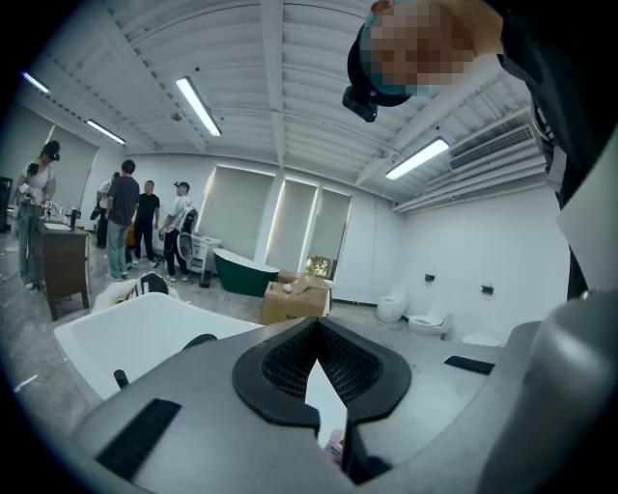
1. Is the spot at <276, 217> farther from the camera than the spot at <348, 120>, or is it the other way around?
spot at <276, 217>
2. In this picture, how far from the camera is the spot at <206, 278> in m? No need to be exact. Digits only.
2.3
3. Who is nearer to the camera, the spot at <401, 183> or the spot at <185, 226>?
spot at <185, 226>
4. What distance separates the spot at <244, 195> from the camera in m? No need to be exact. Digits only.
3.0
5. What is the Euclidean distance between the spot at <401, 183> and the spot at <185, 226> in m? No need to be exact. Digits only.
4.2
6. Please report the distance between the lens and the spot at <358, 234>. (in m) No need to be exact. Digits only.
3.3
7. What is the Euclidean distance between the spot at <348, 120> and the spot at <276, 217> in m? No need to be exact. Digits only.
2.3
